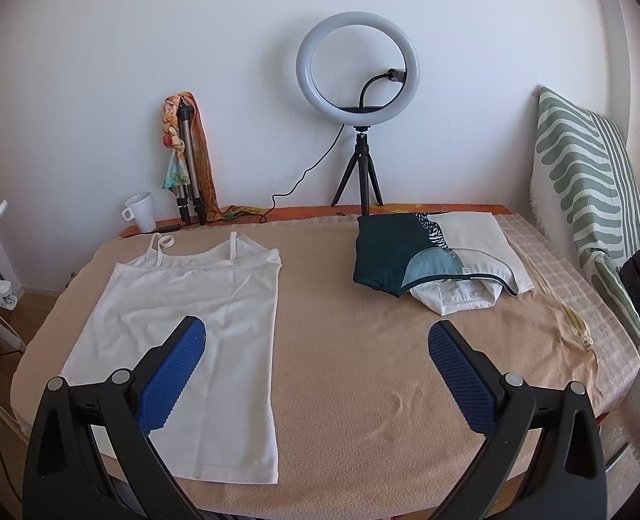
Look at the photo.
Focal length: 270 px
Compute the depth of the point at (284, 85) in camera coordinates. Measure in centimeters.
50.6
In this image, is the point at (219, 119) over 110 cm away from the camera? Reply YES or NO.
NO
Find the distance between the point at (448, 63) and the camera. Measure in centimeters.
47.2
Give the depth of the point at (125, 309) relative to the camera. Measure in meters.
0.377
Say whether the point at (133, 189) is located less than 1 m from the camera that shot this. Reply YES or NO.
YES
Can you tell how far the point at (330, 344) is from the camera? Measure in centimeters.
34.0
